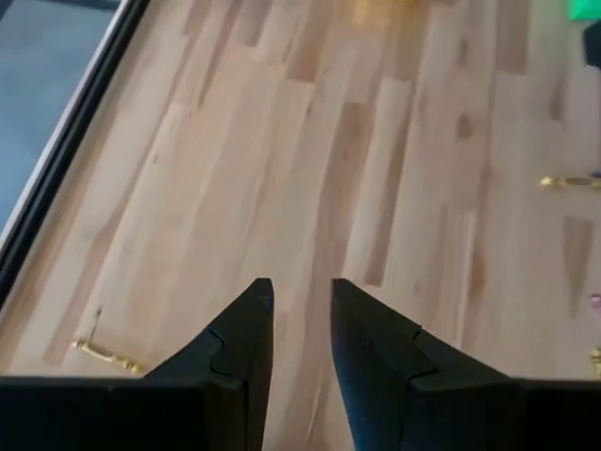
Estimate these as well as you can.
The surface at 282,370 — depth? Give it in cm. about 41.2 cm
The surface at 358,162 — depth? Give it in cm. about 49.8 cm
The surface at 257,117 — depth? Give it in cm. about 52.1 cm
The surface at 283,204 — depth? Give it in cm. about 47.8 cm
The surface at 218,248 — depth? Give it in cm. about 45.8 cm
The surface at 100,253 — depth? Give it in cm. about 45.4 cm
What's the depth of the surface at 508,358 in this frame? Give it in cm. about 41.9 cm
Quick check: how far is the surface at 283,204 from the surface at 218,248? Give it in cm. about 9.1 cm
